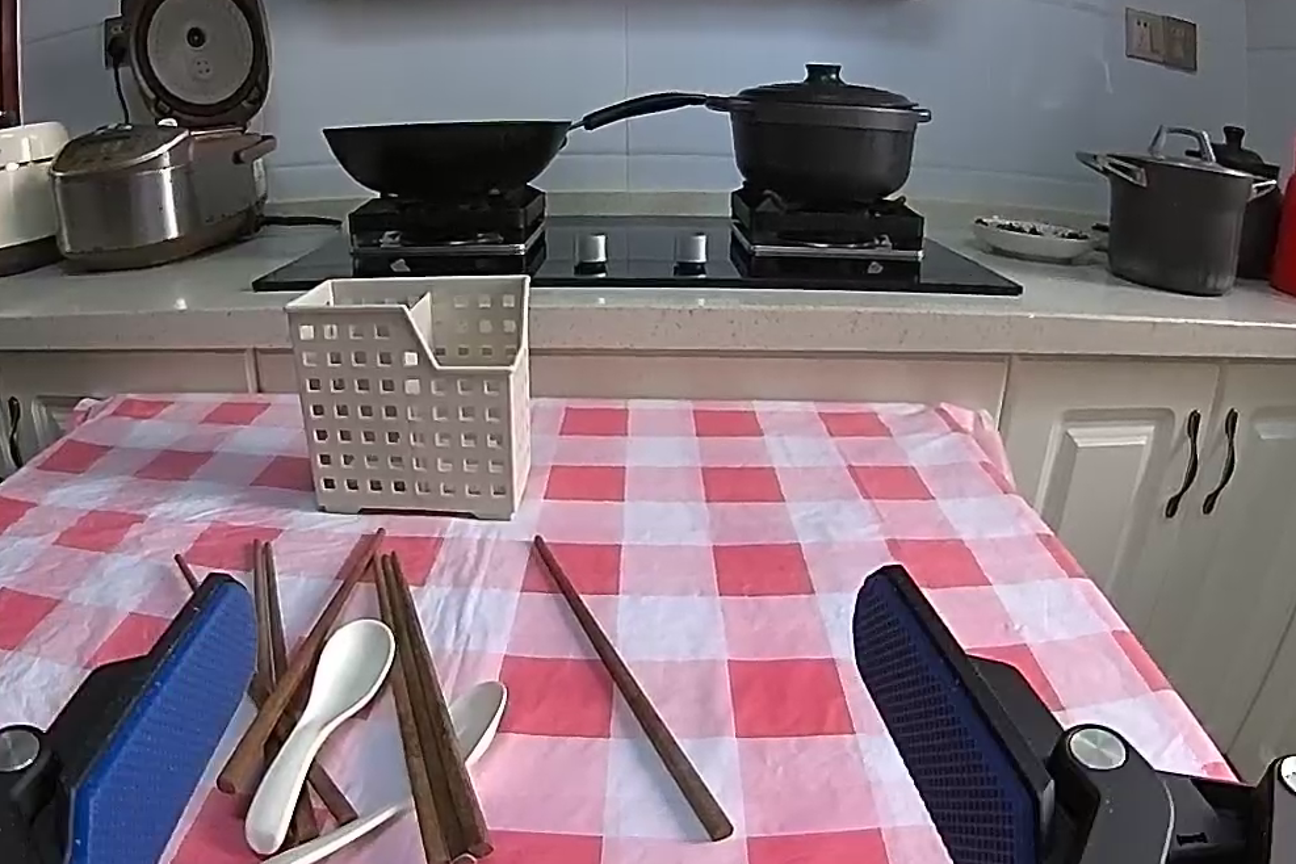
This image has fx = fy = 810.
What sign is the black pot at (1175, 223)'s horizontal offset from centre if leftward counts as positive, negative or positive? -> Negative.
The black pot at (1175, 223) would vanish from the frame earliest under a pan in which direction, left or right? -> Left.
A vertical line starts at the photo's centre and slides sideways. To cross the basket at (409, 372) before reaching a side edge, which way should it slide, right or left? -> Left.
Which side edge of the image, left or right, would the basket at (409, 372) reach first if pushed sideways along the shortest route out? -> Left.
